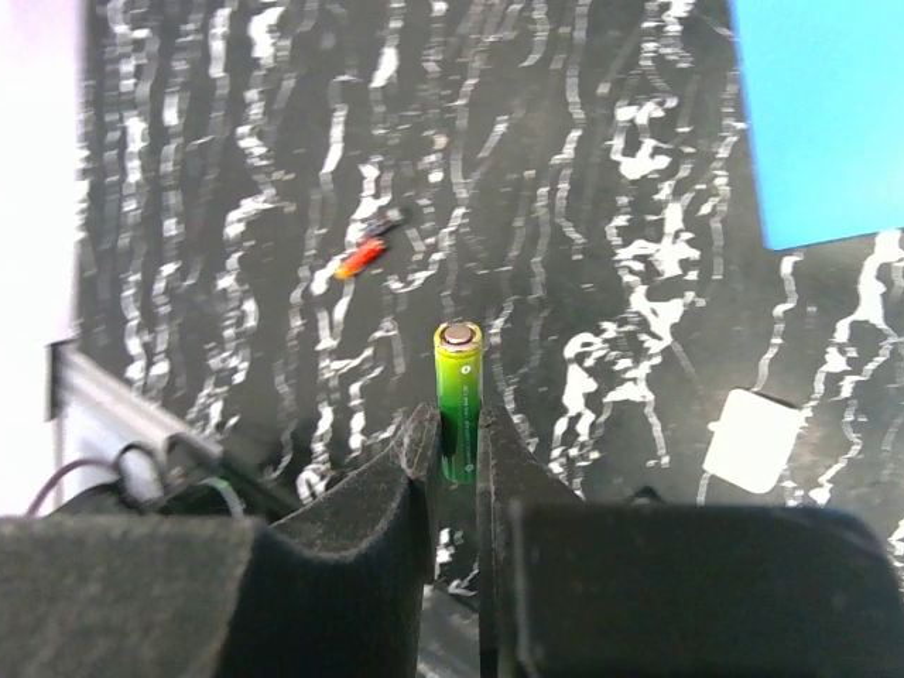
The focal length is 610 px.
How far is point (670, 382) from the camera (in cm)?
34.5
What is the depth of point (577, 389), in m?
0.375
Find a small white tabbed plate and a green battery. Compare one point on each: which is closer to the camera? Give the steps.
Small white tabbed plate: at (754, 434), depth ~ 32.4 cm
Green battery: at (455, 338), depth ~ 13.0 cm
Depths: 13.0 < 32.4
Answer: green battery
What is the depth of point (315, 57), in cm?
44.3
